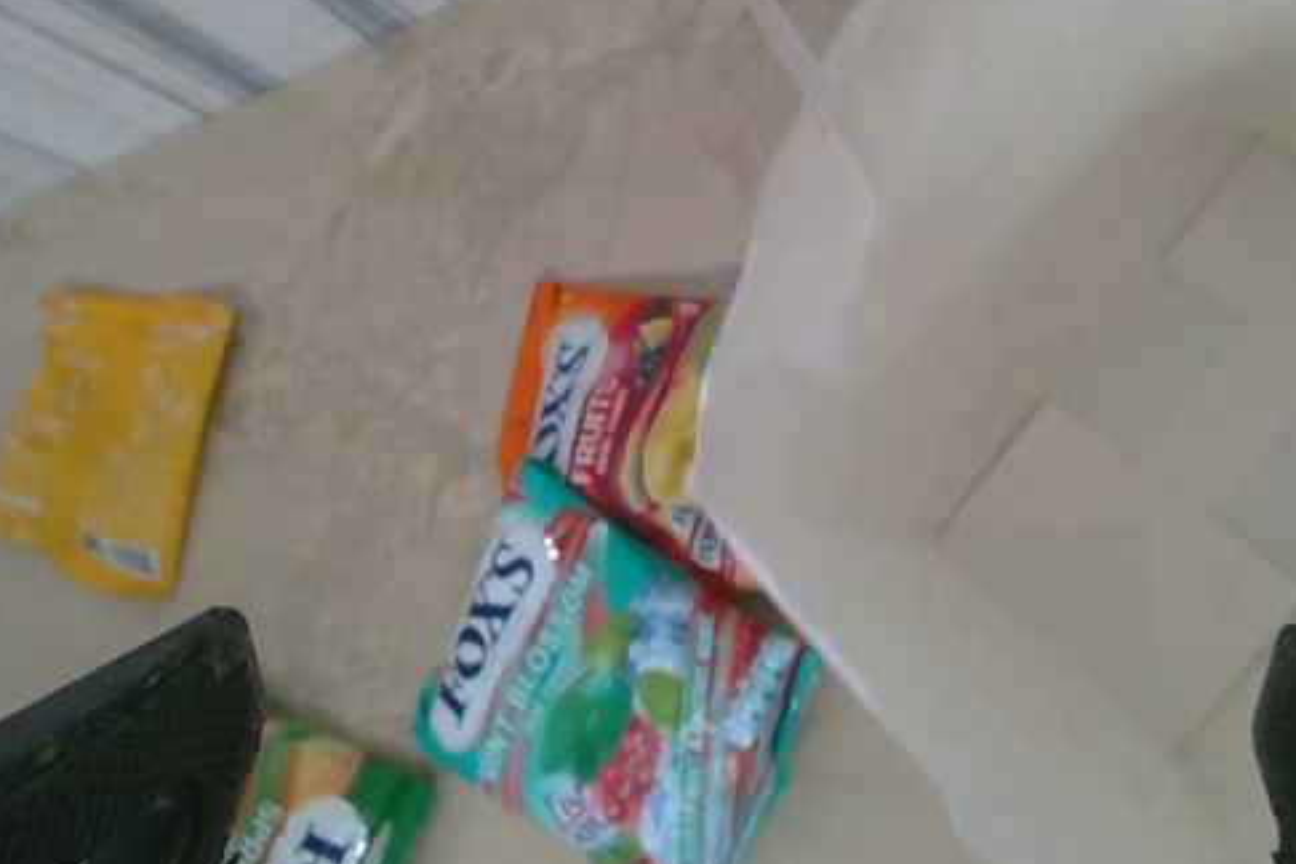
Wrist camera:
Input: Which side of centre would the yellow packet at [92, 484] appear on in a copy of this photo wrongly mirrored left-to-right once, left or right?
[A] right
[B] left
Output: A
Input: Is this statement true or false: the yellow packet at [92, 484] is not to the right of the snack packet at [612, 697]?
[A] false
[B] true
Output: B
